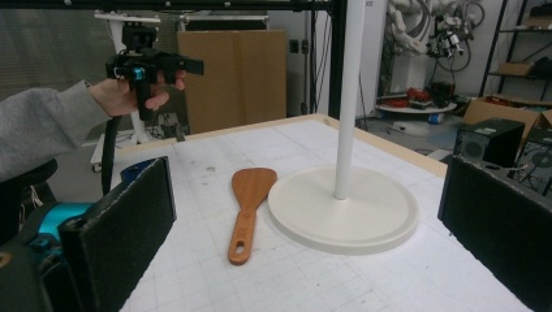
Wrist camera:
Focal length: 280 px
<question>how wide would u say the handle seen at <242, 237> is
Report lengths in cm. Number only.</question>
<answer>3</answer>
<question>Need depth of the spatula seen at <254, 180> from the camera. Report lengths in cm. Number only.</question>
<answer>47</answer>
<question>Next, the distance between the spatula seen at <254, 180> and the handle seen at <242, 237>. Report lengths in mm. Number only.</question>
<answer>142</answer>
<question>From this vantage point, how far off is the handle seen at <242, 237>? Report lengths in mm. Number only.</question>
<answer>339</answer>
